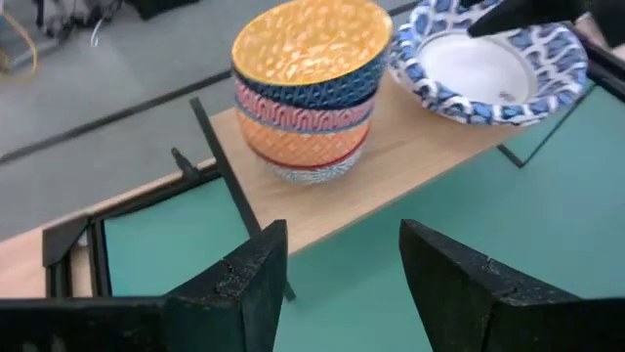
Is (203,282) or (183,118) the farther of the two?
(183,118)

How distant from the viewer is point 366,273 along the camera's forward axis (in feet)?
1.417

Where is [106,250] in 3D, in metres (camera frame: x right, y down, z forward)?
(-0.301, 0.103, 0.452)

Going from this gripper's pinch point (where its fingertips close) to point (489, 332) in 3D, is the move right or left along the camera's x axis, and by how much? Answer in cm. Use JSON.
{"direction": "right", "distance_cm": 2.4}

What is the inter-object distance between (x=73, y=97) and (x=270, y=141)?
6.771ft

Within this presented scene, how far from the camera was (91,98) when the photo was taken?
5.795ft

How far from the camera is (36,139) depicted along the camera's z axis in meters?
1.634

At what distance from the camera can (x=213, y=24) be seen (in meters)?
2.055

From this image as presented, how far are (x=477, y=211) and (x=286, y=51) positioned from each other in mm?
356

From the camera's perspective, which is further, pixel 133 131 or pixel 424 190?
pixel 133 131

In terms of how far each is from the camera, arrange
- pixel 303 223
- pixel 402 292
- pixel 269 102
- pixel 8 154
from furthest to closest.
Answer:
pixel 8 154 > pixel 402 292 > pixel 303 223 > pixel 269 102

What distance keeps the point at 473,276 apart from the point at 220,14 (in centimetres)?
243.2

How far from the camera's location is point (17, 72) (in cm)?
189.4

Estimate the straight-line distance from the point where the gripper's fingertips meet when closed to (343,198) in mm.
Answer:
199

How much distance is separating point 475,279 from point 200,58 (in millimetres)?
2116

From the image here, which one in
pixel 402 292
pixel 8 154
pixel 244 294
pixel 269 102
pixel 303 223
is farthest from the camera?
pixel 8 154

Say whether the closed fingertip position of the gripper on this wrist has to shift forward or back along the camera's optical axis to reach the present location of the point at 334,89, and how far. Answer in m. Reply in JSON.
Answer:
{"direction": "forward", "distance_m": 0.118}

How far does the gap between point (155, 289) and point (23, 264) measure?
0.193m

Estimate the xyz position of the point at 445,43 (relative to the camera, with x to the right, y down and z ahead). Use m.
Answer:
(0.154, -0.160, 0.371)

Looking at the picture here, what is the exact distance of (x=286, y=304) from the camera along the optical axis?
416 mm

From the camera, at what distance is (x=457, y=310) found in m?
0.071

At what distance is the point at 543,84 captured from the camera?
316 mm

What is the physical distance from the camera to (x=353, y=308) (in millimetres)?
410

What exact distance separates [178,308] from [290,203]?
0.268 metres

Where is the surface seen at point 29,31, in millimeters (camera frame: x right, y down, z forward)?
(-1889, -974, 2074)

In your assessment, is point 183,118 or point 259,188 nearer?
point 259,188

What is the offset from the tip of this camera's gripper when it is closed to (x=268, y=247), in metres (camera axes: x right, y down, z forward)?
(-0.022, -0.001, -0.028)
